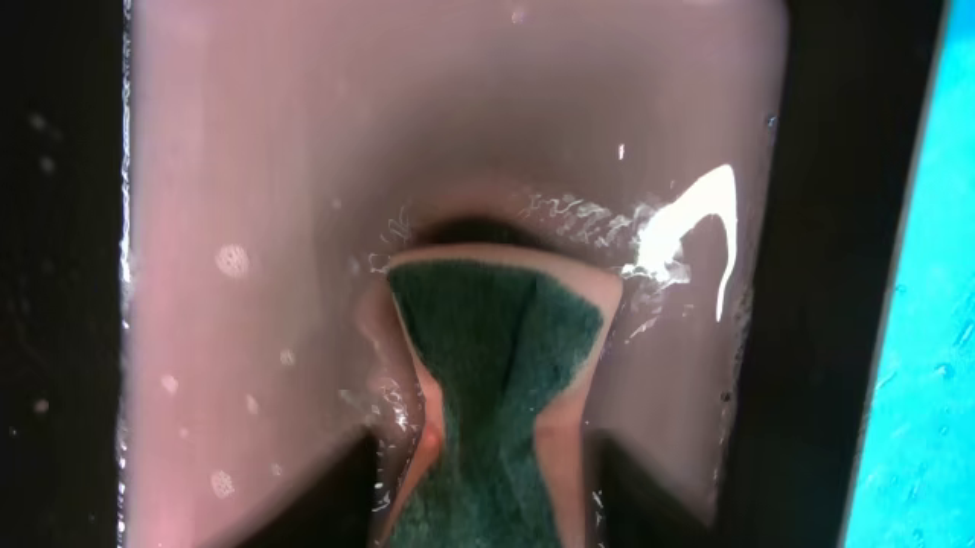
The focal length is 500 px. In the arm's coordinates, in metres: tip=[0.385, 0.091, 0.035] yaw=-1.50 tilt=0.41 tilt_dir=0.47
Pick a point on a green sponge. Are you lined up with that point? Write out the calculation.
Green sponge: pixel (495, 343)
Going straight down, the gripper lands at: (484, 451)
Gap right in the image ≈ 0.003 m
Gap up in the image ≈ 0.022 m
Image right, in the arm's axes = (cos(yaw), sin(yaw)) = (cos(-1.50), sin(-1.50)) = (0.071, -0.997)
Image up, in the arm's axes = (-sin(yaw), cos(yaw)) = (0.997, 0.071)
Move = gap right × image right + gap up × image up = 0.003 × (0.071, -0.997) + 0.022 × (0.997, 0.071) = (0.022, -0.001) m
Target = tip + move = (0.385, 0.091) + (0.022, -0.001) = (0.407, 0.090) m
Length of the move = √(0.022² + (-0.001)²) = 0.022 m
Lined up (within 0.02 m)? 0.022 ≥ 0.02, so no
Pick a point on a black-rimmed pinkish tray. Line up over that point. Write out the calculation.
Black-rimmed pinkish tray: pixel (246, 183)
Going straight down, the gripper lands at: (484, 451)
Gap right in the image ≈ -0.074 m
Gap up in the image ≈ 0.055 m
Image right, in the arm's axes = (cos(yaw), sin(yaw)) = (cos(-1.50), sin(-1.50)) = (0.071, -0.997)
Image up, in the arm's axes = (-sin(yaw), cos(yaw)) = (0.997, 0.071)
Move = gap right × image right + gap up × image up = -0.074 × (0.071, -0.997) + 0.055 × (0.997, 0.071) = (0.050, 0.078) m
Target = tip + move = (0.385, 0.091) + (0.050, 0.078) = (0.435, 0.169) m
Length of the move = √(0.050² + 0.078²) = 0.093 m
Lined up before moving (within 0.02 m)? 0.093 ≥ 0.02, so no
